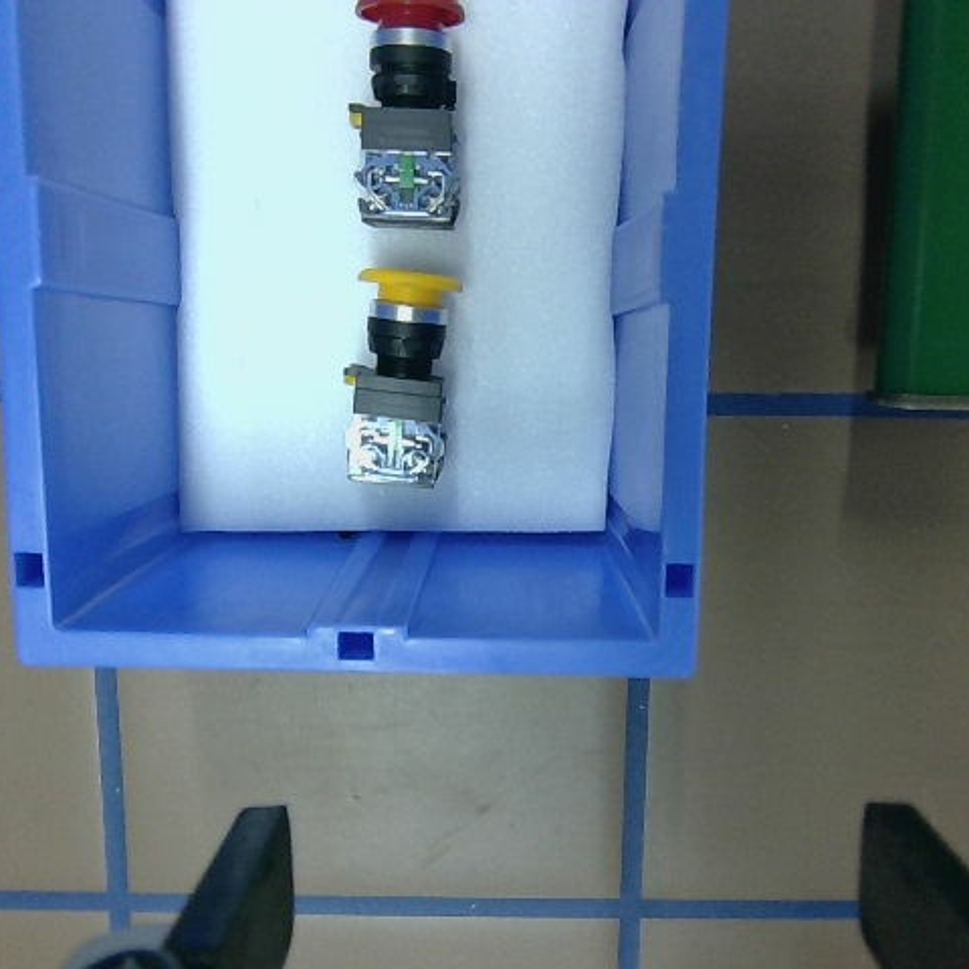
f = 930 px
Input: The white foam seen at (267, 71) is on the left or the right of the end effector?
Output: left
Input: Tool frame: the white foam seen at (267, 71)'s up/down offset from the tool axis? Roughly is fine.
Output: up: 19 cm
Input: Compute the distance along the gripper's forward axis from the finger tips to the white foam seen at (267, 71). Roughly is fine.
Output: 21 cm
